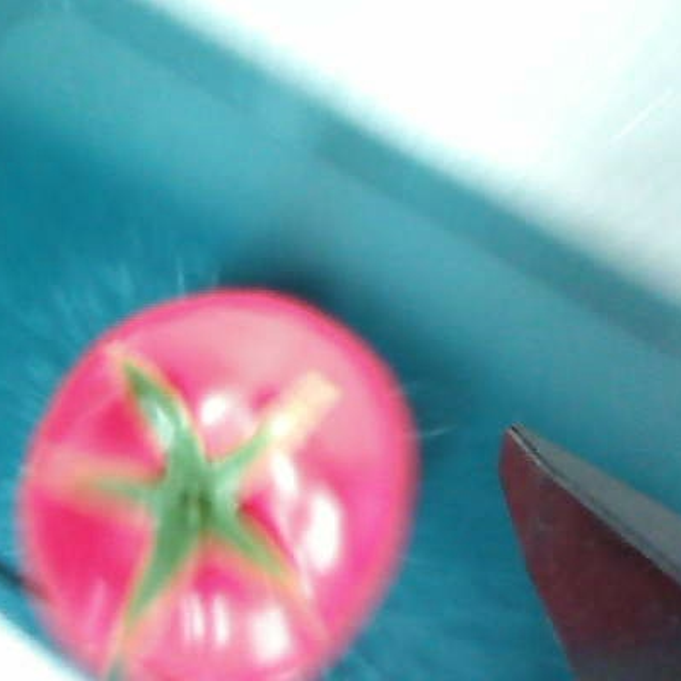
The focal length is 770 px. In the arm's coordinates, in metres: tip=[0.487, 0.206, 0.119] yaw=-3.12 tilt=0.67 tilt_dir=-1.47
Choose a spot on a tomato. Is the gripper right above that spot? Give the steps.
Tomato: at (215, 483)
Spot straight below the gripper: (249, 459)
Error right in the picture ≈ -0.006 m
Error up in the picture ≈ -0.005 m
Picture right, in the arm's axes = (cos(yaw), sin(yaw)) = (cos(-3.12), sin(-3.12)) = (-1.000, -0.022)
Picture up, in the arm's axes = (-sin(yaw), cos(yaw)) = (0.022, -1.000)
Move = error right × picture right + error up × picture up = -0.006 × (-1.000, -0.022) + (-0.005) × (0.022, -1.000) = (0.006, 0.005) m
New position = tip + move = (0.487, 0.206) + (0.006, 0.005) = (0.493, 0.211) m
Distance to move = √(0.006² + 0.005²) = 0.008 m
Lined up (within 0.02 m)? 0.008 < 0.02, so yes
